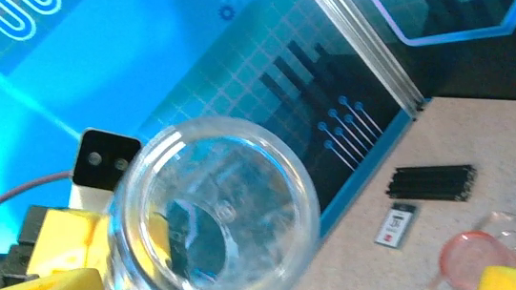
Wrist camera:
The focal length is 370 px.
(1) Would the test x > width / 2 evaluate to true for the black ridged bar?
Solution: yes
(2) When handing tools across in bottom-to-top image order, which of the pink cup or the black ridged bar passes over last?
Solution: the black ridged bar
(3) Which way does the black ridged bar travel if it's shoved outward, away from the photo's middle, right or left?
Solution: right
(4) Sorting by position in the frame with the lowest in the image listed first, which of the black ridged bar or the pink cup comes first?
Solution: the pink cup
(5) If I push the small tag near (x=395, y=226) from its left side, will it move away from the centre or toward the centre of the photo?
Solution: away from the centre
